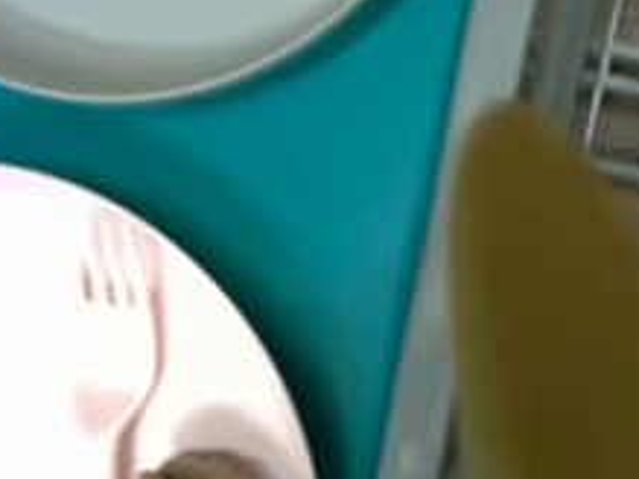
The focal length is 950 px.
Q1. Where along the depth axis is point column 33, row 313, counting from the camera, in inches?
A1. Estimated at 10.6 in.

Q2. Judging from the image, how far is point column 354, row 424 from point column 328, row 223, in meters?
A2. Roughly 0.053 m in a straight line.

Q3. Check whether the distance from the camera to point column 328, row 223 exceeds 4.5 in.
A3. yes

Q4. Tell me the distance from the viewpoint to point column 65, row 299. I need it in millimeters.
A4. 265 mm.

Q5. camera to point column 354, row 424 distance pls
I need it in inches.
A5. About 9.8 in.

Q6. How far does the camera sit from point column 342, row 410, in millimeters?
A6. 249 mm from the camera.

